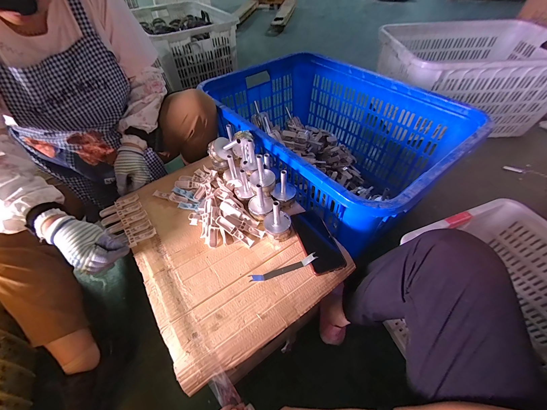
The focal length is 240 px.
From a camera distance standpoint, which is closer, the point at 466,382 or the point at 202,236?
the point at 466,382

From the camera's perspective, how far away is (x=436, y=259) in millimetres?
370

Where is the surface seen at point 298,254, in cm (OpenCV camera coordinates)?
(5.6, 11.0, 53.5)

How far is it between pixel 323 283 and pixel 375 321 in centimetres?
14.0

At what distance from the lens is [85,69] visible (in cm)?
58.7

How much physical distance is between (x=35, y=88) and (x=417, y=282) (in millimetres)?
865

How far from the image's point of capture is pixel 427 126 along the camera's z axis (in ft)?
2.761

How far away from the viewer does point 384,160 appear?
1056 mm

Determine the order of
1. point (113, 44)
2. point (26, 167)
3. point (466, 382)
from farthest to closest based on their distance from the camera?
point (113, 44), point (26, 167), point (466, 382)

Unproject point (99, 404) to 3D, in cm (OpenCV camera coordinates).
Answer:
(-40.6, 46.6, 55.9)

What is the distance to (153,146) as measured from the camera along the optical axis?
0.750 metres

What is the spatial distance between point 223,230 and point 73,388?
1.627ft

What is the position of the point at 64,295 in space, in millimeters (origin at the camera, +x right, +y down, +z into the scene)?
(-508, 221, 582)

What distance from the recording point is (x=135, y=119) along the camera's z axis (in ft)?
2.226

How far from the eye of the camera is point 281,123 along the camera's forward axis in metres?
1.231

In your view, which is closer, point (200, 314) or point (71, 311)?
point (200, 314)

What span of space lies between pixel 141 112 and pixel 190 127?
13.6cm

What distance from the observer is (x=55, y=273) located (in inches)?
22.73

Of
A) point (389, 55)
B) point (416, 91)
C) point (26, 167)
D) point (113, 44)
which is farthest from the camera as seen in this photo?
point (389, 55)

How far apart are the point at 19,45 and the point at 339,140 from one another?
111.0cm

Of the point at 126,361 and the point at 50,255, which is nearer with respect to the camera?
the point at 50,255

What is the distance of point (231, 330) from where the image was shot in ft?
1.436

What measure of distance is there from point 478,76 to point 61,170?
1.585m
